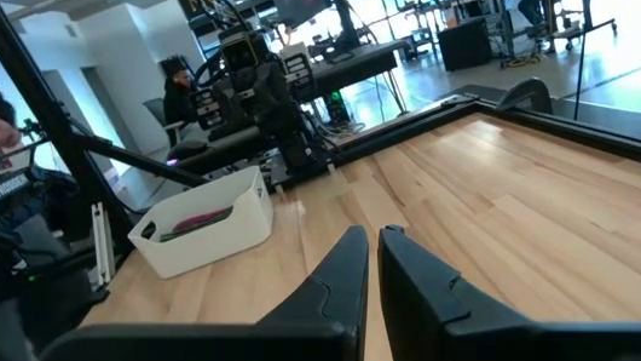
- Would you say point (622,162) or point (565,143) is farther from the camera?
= point (565,143)
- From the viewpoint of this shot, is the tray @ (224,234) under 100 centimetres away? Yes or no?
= Yes.
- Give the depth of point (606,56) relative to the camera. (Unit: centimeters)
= 339.3
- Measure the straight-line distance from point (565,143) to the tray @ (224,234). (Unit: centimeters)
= 48.7
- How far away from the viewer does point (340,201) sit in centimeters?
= 61.2
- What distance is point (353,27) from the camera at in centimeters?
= 145.6
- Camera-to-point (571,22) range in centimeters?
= 426.5
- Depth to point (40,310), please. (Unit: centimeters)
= 70.0
